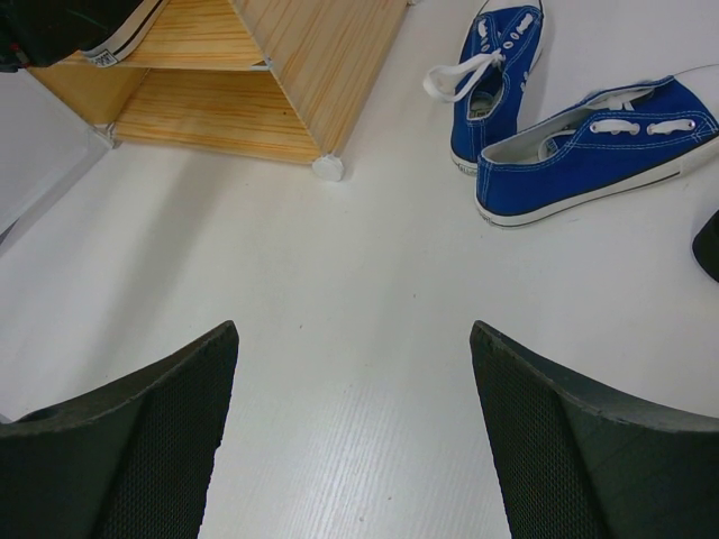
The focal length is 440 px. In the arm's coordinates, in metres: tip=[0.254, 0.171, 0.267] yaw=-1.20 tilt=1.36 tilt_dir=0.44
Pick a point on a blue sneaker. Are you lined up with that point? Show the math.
Blue sneaker: pixel (645, 134)
Where the gripper would land if it went straight down: (448, 430)
Error right in the picture ≈ 0.198 m
Error up in the picture ≈ 0.225 m
Picture right, in the arm's axes = (cos(yaw), sin(yaw)) = (cos(-1.20), sin(-1.20)) = (0.362, -0.932)
Picture up, in the arm's axes = (-sin(yaw), cos(yaw)) = (0.932, 0.362)
Move = error right · picture right + error up · picture up = 0.198 · (0.362, -0.932) + 0.225 · (0.932, 0.362) = (0.281, -0.103) m
Target = tip + move = (0.254, 0.171) + (0.281, -0.103) = (0.535, 0.068) m
Distance to move = √(0.281² + (-0.103)²) = 0.299 m
Lined up (within 0.02 m)? 0.299 ≥ 0.02, so no
